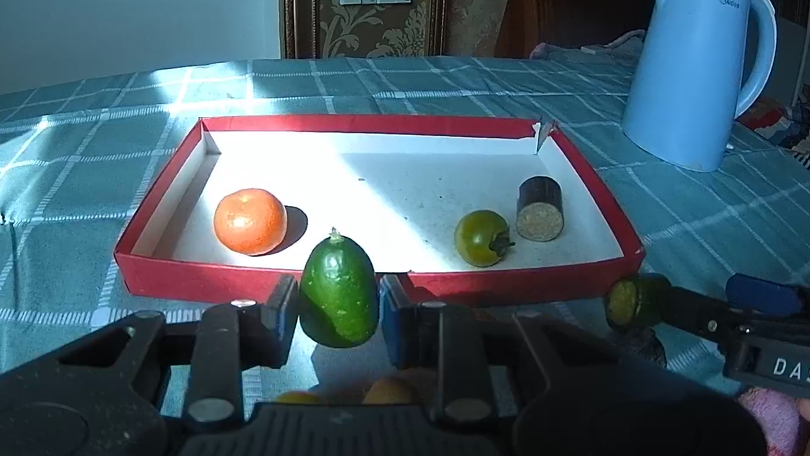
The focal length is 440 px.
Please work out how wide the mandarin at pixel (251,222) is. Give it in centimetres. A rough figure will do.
4 cm
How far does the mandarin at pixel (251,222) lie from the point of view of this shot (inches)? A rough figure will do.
10 in
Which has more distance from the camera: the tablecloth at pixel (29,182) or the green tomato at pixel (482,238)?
the tablecloth
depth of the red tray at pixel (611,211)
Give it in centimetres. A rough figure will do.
26 cm
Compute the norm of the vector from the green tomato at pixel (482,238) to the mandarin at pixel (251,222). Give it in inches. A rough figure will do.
5 in
